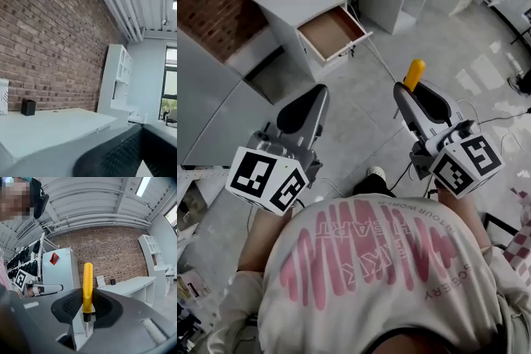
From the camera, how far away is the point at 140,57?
9.981ft

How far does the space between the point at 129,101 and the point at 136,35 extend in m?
1.772

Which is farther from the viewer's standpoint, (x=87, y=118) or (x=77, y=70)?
(x=77, y=70)

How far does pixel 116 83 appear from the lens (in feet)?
8.628

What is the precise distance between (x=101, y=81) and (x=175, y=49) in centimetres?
246.7

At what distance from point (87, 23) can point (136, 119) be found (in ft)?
5.684

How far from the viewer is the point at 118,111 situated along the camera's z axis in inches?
81.52

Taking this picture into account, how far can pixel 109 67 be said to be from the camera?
7.295 feet

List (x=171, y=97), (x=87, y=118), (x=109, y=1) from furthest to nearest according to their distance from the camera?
1. (x=171, y=97)
2. (x=109, y=1)
3. (x=87, y=118)

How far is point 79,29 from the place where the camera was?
160.3 centimetres

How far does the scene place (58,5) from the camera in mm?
1231

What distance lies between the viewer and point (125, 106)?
2649 mm

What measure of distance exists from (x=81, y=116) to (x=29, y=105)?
57.4cm

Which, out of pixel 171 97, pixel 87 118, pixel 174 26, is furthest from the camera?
pixel 171 97

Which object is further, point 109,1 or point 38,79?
point 109,1

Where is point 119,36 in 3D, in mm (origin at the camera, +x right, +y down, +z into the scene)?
(691, -1259, 2741)

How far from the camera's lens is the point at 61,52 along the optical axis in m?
1.465

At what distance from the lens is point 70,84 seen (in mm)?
1712

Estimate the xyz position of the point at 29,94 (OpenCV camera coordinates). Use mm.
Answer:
(-563, 66, 1245)

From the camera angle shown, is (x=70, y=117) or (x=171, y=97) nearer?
(x=70, y=117)

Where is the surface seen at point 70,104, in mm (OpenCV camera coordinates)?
(-247, 213, 1772)

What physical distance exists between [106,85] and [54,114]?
1.130m

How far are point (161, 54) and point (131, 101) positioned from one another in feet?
4.993
